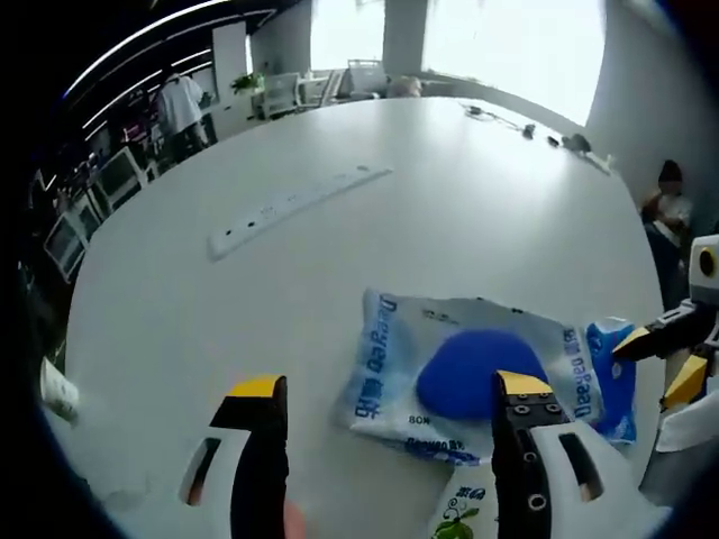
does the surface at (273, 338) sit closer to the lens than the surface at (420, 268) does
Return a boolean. True
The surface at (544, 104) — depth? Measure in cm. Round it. 125
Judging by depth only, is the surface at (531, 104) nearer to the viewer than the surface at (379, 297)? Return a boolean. False
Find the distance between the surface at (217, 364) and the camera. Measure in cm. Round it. 16
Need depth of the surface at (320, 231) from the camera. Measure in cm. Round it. 27
